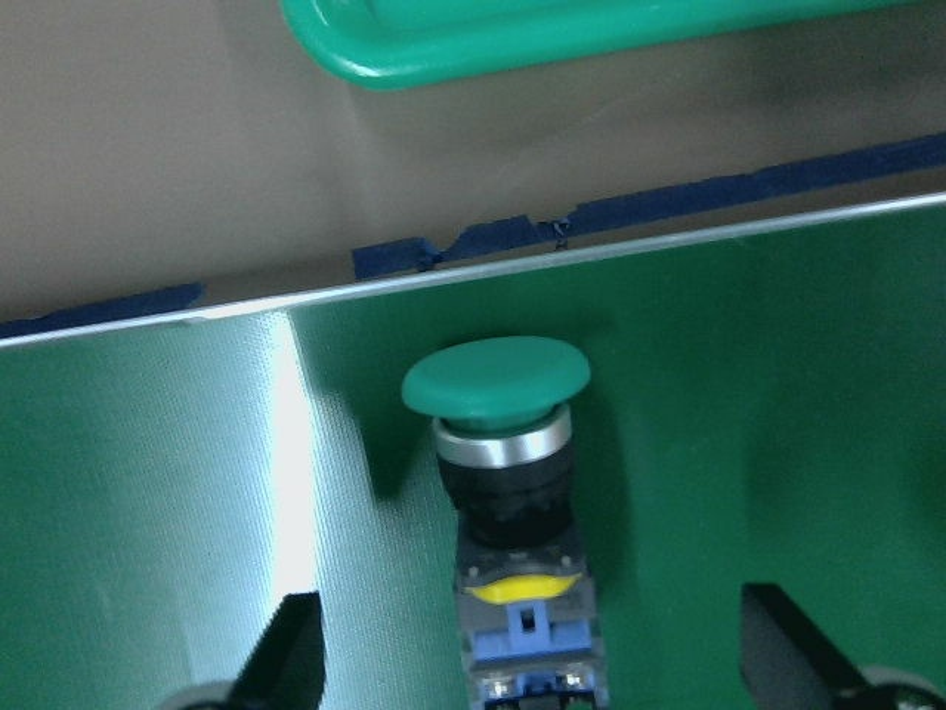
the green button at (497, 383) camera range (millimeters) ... 149
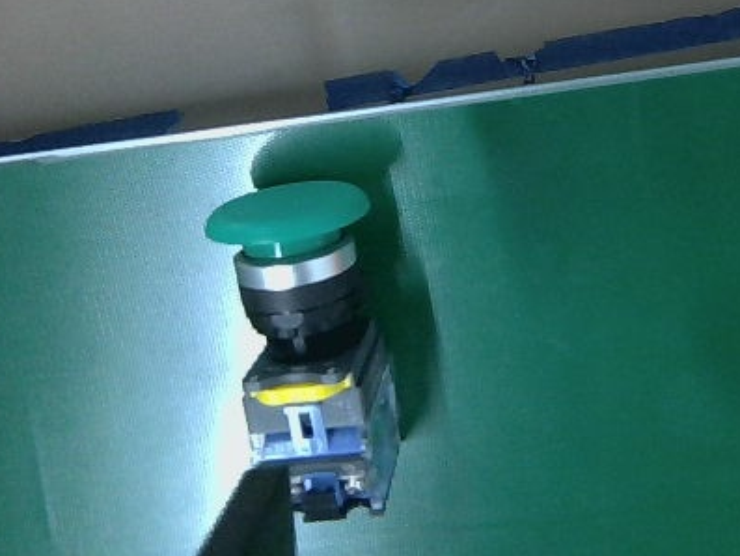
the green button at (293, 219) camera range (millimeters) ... 205
